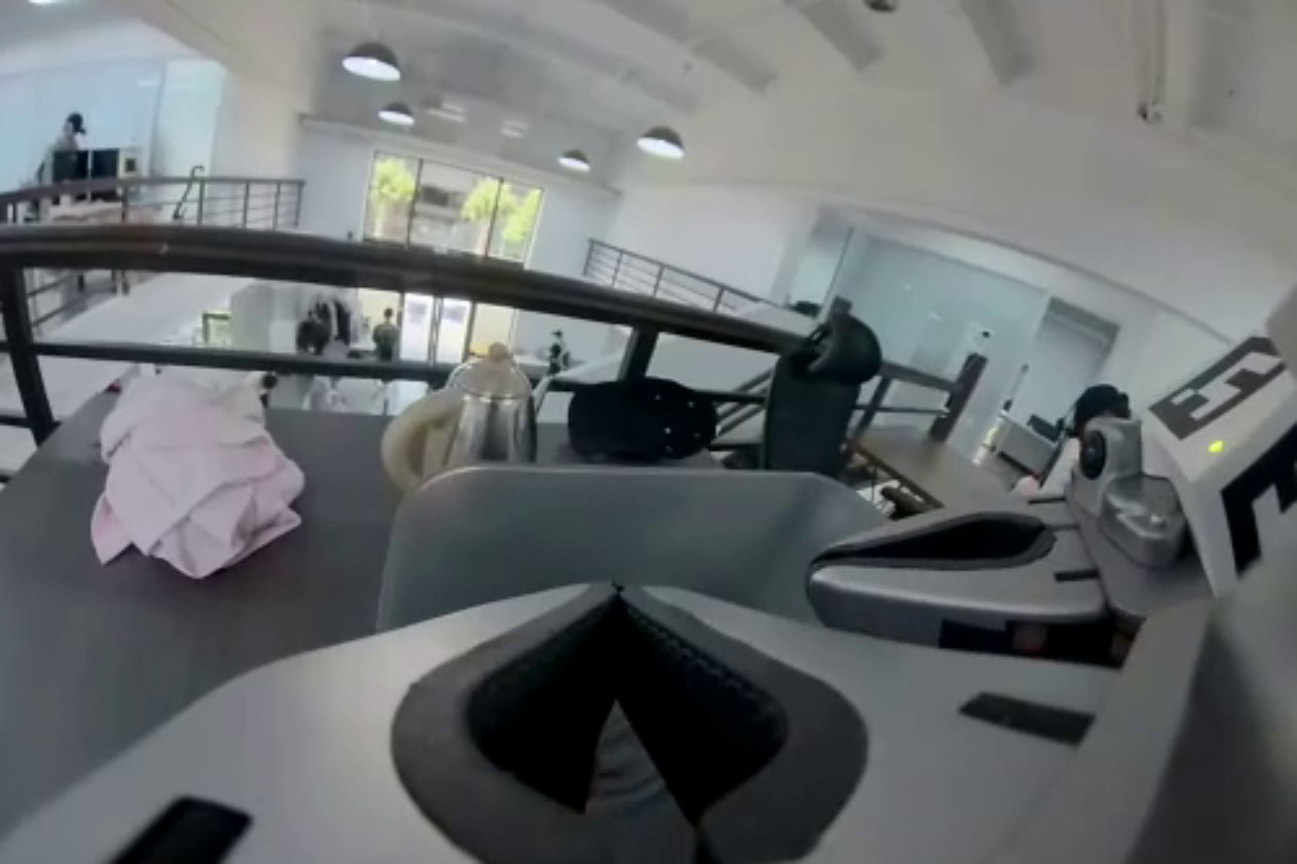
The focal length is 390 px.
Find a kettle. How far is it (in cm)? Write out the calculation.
Position in the image: (483, 416)
Edges: (384, 434), (533, 398)
Span in the image = sqrt((533 - 384)^2 + (434 - 398)^2) = 153 px
True span ≈ 17.3 cm
Distance from the camera = focal length * true span / span in the image = 390 * 17.3 / 153 = 44.1 cm
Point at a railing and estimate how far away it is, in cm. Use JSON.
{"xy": [351, 263], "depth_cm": 57.1}
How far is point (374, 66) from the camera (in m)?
2.418
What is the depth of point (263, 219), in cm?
425.6
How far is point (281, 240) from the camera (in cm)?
50.4
